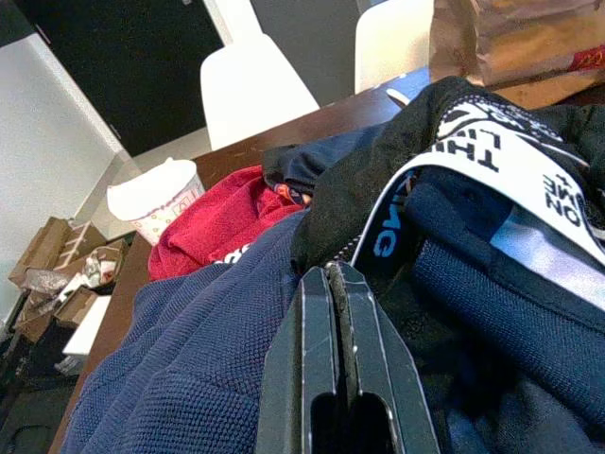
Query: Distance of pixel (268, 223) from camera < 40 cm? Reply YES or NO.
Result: YES
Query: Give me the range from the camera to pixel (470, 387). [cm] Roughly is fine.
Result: The estimated depth of pixel (470, 387) from the camera is 10 cm.
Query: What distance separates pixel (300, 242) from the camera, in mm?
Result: Pixel (300, 242) is at a depth of 128 mm.
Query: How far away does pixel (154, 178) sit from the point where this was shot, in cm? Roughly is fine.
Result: The distance between the lens and pixel (154, 178) is 38 cm.
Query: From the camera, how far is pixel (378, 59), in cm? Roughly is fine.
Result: Pixel (378, 59) sits 84 cm from the camera.
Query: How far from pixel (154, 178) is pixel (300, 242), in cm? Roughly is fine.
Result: The estimated distance from pixel (154, 178) to pixel (300, 242) is 29 cm.
